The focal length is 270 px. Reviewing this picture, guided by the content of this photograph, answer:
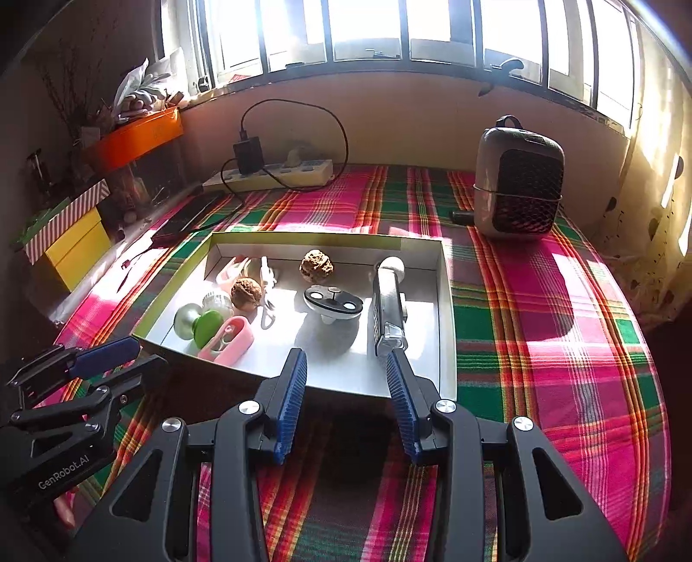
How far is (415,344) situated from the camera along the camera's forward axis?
190 mm

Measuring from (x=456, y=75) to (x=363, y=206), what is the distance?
0.321 metres

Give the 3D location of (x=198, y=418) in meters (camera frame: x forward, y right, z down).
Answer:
(0.155, -0.105, 0.093)

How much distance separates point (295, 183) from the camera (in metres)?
0.419

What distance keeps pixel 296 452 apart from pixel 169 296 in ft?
0.591

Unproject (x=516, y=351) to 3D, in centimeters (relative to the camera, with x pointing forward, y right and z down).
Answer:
(17.5, 13.6, 4.8)

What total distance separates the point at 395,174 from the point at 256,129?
31.5cm

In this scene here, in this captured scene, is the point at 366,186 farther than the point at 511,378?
Yes

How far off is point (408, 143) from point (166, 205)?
0.531 meters

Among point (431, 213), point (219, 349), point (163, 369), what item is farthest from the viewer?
point (431, 213)

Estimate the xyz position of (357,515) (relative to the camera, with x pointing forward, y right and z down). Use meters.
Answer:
(0.109, 0.008, 0.127)

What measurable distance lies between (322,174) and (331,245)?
0.219 meters

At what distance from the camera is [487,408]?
0.147m

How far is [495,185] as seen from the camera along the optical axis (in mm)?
233

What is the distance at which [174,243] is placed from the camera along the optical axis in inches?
13.23

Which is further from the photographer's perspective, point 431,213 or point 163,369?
point 431,213

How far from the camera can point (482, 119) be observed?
0.373 m

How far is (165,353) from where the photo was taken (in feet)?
0.545

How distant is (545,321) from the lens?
191 millimetres

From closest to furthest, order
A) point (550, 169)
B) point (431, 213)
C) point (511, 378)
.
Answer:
point (511, 378)
point (550, 169)
point (431, 213)

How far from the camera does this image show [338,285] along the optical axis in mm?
239

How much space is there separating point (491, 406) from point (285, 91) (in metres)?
0.586
